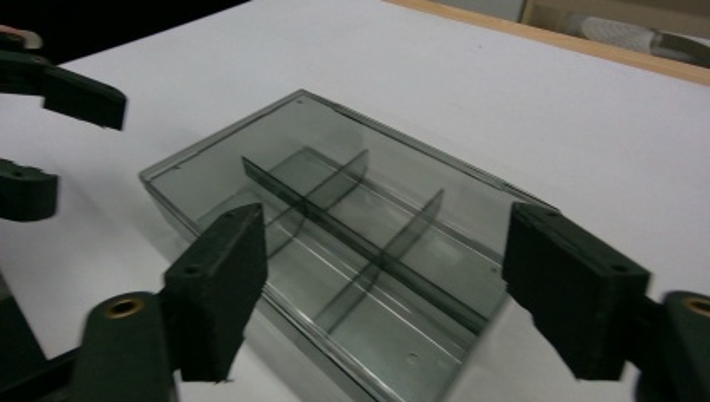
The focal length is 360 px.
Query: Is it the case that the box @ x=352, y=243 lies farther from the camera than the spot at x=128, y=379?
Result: Yes
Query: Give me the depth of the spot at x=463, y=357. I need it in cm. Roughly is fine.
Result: The depth of the spot at x=463, y=357 is 17 cm.
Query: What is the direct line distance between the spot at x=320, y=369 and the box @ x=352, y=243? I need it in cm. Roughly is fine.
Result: From the spot at x=320, y=369 to the box @ x=352, y=243 it is 7 cm.
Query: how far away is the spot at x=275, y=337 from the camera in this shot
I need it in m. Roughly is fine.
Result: In this image, the depth of the spot at x=275, y=337 is roughly 0.18 m.
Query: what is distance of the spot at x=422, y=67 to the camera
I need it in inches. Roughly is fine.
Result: The spot at x=422, y=67 has a depth from the camera of 15 in.
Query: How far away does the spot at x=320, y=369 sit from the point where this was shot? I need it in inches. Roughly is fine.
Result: The spot at x=320, y=369 is at a depth of 7 in.
